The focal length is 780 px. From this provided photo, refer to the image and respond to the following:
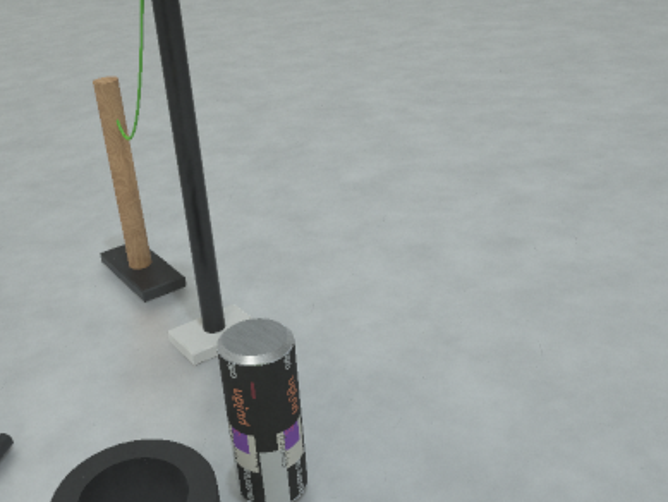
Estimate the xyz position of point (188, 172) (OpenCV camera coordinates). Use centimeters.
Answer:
(-12.8, -6.8, 66.7)

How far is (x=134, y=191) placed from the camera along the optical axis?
830mm

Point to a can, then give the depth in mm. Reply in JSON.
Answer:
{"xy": [263, 411], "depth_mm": 522}

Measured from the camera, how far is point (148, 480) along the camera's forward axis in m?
0.558

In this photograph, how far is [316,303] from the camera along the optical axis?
32.02 inches

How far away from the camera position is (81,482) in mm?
528

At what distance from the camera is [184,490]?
54.5cm

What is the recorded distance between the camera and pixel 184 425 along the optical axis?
0.650m

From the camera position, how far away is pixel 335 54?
1745 millimetres

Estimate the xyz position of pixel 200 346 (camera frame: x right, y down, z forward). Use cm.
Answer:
(-12.8, 9.0, 72.7)

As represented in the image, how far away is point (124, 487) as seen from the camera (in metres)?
0.555
